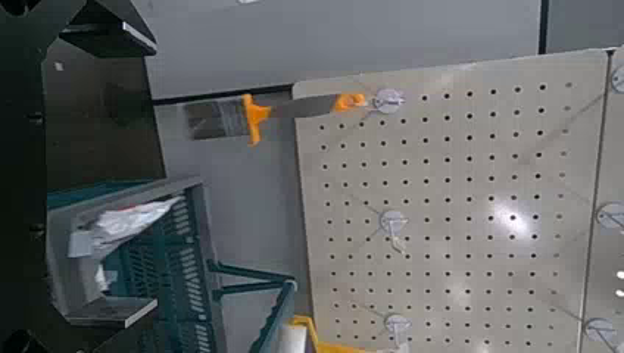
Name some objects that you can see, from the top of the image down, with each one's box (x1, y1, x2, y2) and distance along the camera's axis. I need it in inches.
- beige pegboard: [294, 50, 608, 352]; 17.9 in
- white pegboard hook: [372, 88, 406, 115]; 17.3 in
- yellow plastic object: [333, 93, 366, 112]; 14.4 in
- orange handled brush: [188, 93, 368, 146]; 15.5 in
- yellow plastic object: [243, 94, 271, 146]; 15.4 in
- clear plastic bag: [68, 197, 181, 260]; 8.7 in
- white pegboard hook: [380, 210, 409, 254]; 18.6 in
- white pegboard hook: [384, 313, 412, 350]; 19.9 in
- white pegboard hook: [584, 318, 618, 352]; 17.8 in

